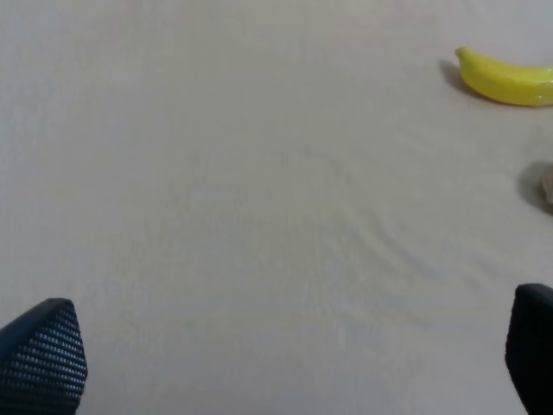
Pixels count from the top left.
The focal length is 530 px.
Checking: how far is the point at (419, 392) from my camera right now in cm? Roughly is fine.
35 cm

Checking: how far is the point at (418, 136) from my camera right now in cm? Roughly is fine.
48 cm

Checking: how far is the point at (253, 296) from my camera right now in cm? Roughly is fine.
39 cm

Checking: how far is the point at (315, 177) from my camera right now in cm? Roughly is fine.
45 cm

Checking: how far is the point at (73, 401) from my camera right now in cm? Roughly is fine.
12 cm

Checking: how far is the point at (454, 124) from my camera right now in cm? Roughly is fine.
49 cm

